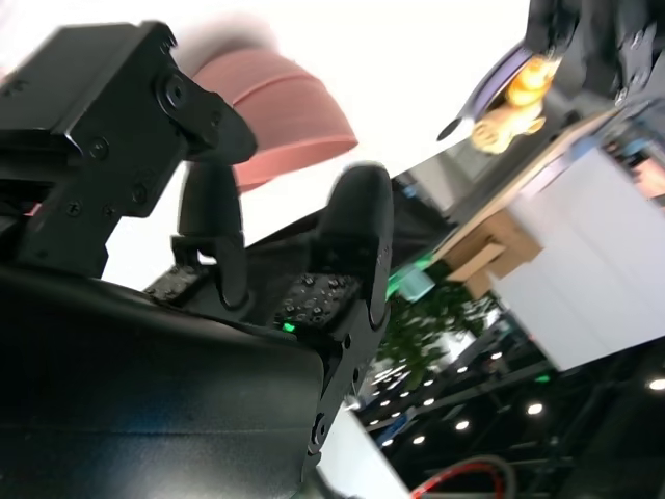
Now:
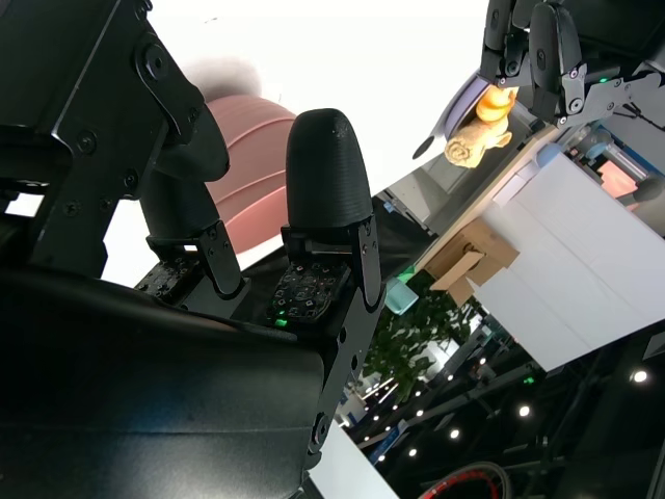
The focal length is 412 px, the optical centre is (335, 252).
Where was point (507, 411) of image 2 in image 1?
[518, 407]
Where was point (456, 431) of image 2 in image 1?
[464, 423]
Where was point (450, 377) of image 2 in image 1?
[463, 369]
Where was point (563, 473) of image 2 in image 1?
[570, 474]
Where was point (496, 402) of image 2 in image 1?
[507, 398]
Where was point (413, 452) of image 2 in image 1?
[419, 440]
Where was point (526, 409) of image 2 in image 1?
[538, 406]
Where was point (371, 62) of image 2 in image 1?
[396, 30]
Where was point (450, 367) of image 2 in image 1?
[463, 359]
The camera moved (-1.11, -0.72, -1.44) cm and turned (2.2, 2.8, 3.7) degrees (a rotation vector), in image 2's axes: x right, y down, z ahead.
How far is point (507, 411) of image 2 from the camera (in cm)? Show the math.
Match in image 1: (518, 407)
Lens distortion: small
Corrected for the turn = (518, 407) rotated by (-2.2, -2.8, -3.7) degrees = (507, 410)
Shift in y = 410 - 411 = -1 px, too small to triangulate
Depth by eye ~ 443.0 cm
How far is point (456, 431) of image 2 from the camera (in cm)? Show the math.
Match in image 1: (464, 423)
Lens distortion: small
Corrected for the turn = (464, 423) rotated by (-2.2, -2.8, -3.7) degrees = (455, 431)
Shift in x = 455 - 456 = -1 px, too small to triangulate
Depth by eye ~ 463.4 cm
